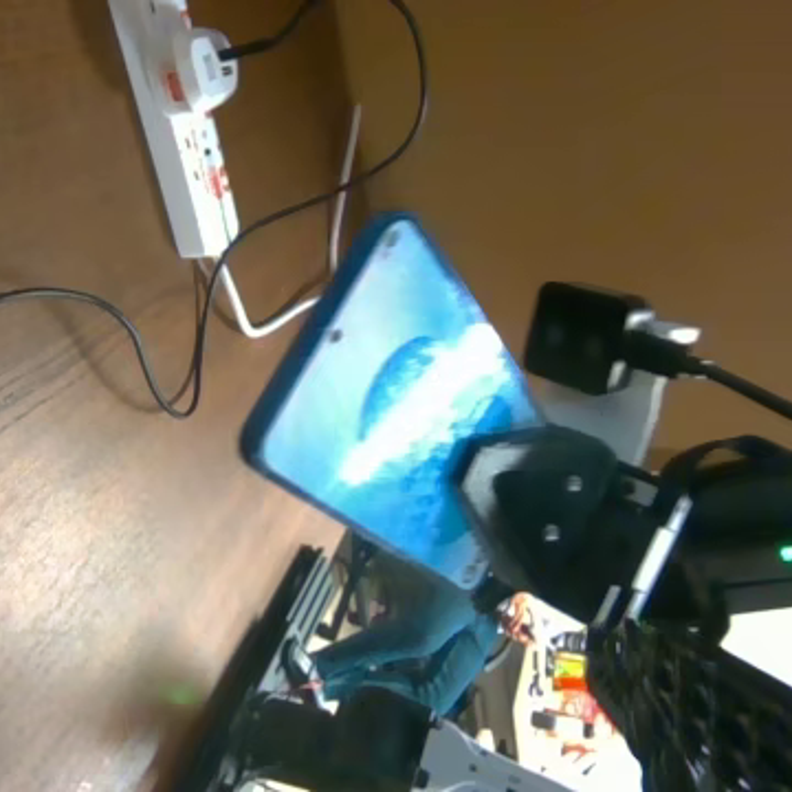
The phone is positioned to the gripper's right.
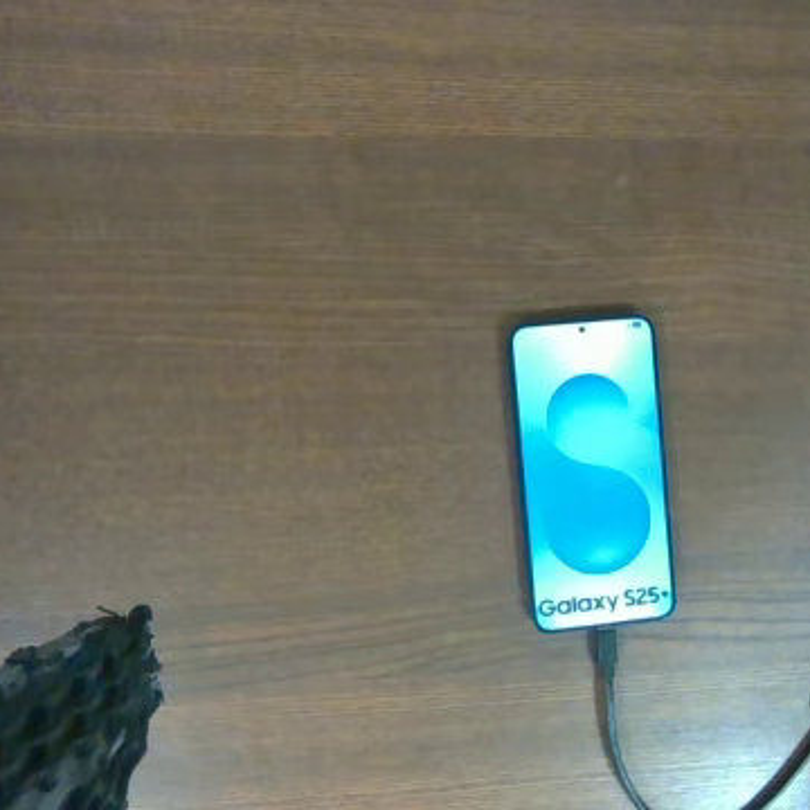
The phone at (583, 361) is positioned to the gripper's right.
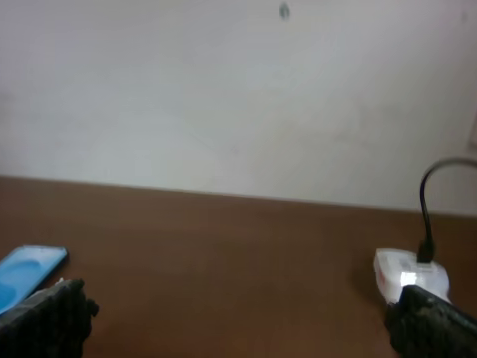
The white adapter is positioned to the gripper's right.
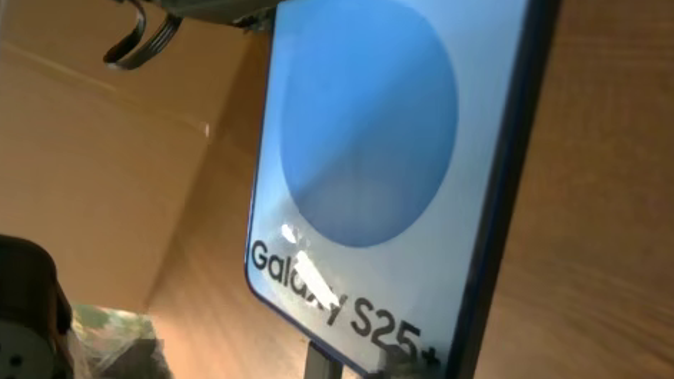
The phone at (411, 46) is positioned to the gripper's right.
